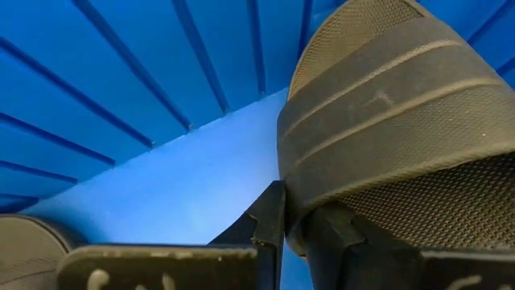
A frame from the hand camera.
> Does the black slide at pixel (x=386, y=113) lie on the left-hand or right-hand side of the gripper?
right
